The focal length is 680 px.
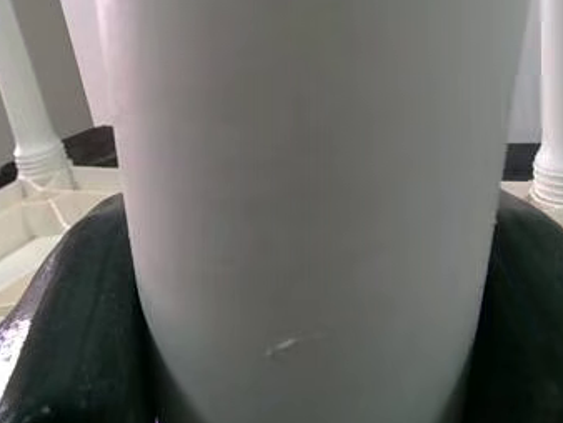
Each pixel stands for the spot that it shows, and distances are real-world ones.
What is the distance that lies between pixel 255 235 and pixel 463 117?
0.020 metres

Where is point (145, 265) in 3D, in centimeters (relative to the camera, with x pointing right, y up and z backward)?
(-1.3, -0.5, -6.3)

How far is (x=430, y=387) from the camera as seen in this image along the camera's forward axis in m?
0.065

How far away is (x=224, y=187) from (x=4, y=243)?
53.9 centimetres

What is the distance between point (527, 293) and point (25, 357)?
0.148 ft

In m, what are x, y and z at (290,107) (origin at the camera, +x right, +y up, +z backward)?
(0.001, 0.008, -0.053)

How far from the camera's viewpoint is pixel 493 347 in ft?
0.217

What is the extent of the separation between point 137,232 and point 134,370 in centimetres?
1.3

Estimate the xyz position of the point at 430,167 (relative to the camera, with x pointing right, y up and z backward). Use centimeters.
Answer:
(1.2, 0.4, -5.6)

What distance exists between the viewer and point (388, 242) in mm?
56

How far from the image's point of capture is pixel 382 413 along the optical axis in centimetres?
6.4

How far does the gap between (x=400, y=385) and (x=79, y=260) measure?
3.3 centimetres

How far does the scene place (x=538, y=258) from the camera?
0.067 m

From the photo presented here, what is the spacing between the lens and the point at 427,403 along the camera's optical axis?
66 mm

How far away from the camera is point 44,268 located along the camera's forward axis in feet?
0.224

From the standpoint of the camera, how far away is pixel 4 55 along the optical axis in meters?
0.589

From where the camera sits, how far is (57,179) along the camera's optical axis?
24.93 inches

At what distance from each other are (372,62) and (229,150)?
1.3cm
